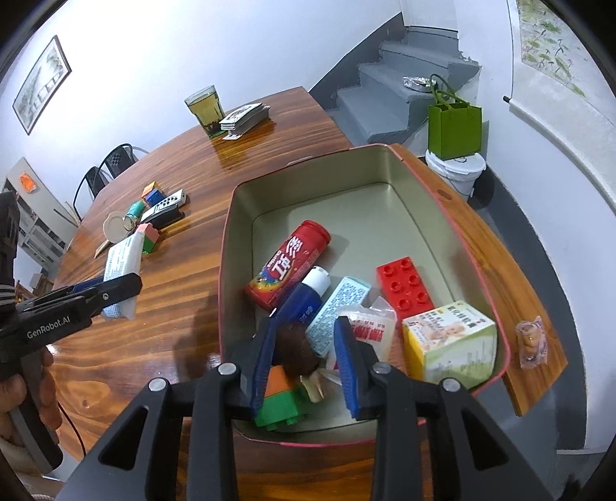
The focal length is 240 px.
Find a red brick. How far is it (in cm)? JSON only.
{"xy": [407, 285], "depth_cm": 17.0}
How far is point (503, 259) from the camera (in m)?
0.464
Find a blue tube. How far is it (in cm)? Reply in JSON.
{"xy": [308, 296], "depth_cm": 18.1}
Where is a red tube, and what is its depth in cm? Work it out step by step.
Pixel: (289, 262)
Edges: (255, 303), (322, 226)
Size in pixels = sqrt((322 - 255)^2 + (303 - 226)^2) = 102 px
Physical size ≈ 9.1 cm
Distance from the camera = focal length * physical size / size in pixels = 240 * 9.1 / 102 = 21.4 cm
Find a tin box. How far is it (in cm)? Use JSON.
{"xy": [226, 247], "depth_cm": 19.6}
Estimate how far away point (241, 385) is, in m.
0.072
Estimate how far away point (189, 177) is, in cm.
43.0
